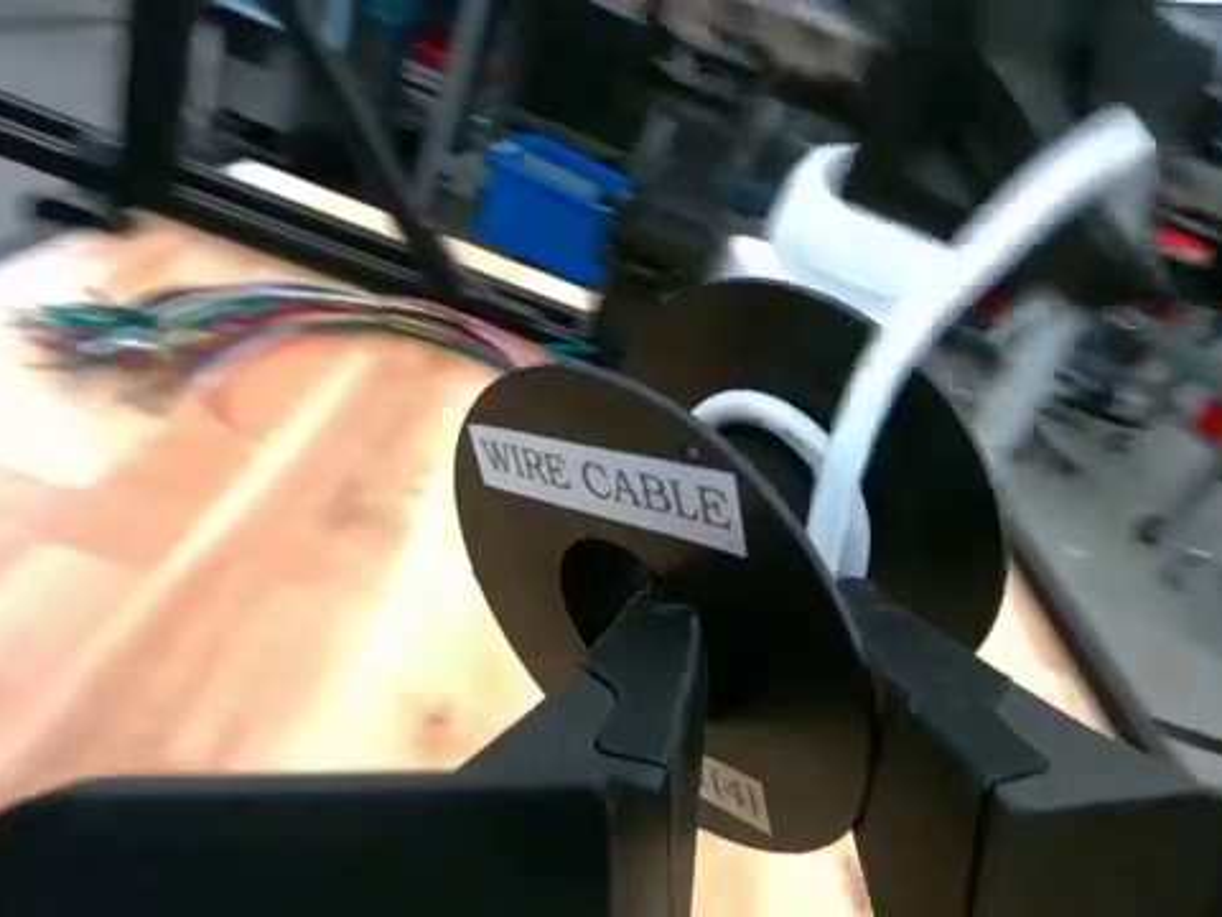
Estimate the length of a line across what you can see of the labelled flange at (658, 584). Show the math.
Actual span ≈ 6.5 cm
Opposite edges: (466, 420), (866, 763)
Span in the image = √((866 − 466)² + (763 − 420)²) = 527 px
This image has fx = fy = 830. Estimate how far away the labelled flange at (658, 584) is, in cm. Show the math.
Distance from the camera = focal length × actual span ÷ span in the image = 830 × 6.5 ÷ 527 = 10.2 cm
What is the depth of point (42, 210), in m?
0.536
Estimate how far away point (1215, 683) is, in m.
2.500
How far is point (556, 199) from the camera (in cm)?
199.6
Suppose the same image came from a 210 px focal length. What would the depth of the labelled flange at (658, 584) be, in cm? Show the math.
Distance from the camera = focal length × actual span ÷ span in the image = 210 × 6.5 ÷ 527 = 2.6 cm
